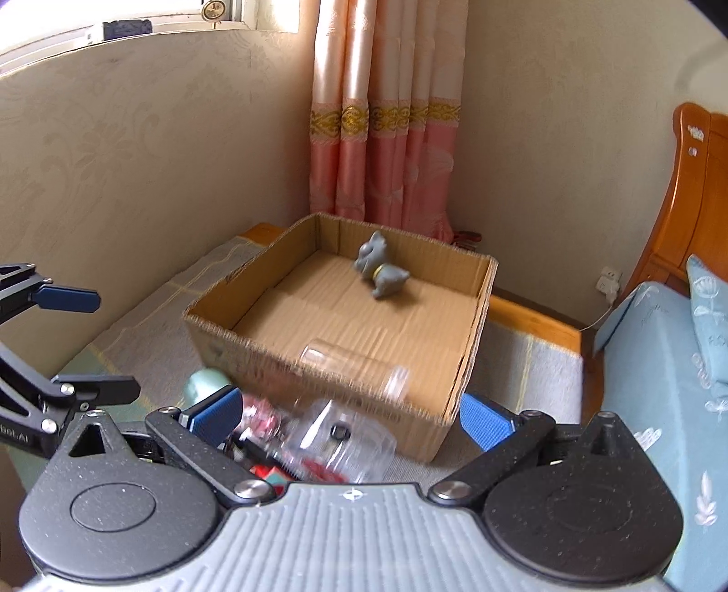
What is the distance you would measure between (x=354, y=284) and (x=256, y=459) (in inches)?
10.22

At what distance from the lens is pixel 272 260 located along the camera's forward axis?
15.74 inches

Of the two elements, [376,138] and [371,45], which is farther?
[376,138]

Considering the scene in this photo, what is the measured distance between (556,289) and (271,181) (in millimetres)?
1106

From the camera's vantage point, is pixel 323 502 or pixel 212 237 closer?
pixel 323 502

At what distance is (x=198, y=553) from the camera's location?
0.037 meters

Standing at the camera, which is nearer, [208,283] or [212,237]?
[208,283]

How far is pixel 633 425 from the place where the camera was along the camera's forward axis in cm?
54.3

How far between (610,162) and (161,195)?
3.987ft

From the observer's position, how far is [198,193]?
0.459 m

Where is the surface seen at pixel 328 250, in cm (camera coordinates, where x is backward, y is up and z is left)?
(-48.2, 8.8, 3.5)

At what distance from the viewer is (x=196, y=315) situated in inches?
11.98

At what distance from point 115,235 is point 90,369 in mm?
176

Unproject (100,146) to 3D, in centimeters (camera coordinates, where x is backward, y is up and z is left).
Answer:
(-28.5, 19.8, 30.2)

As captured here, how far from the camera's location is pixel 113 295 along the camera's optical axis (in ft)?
1.260

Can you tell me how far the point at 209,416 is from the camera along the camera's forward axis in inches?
4.01

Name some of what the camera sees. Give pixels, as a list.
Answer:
- clear plastic jar (352, 364)

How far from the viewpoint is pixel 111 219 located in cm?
34.3
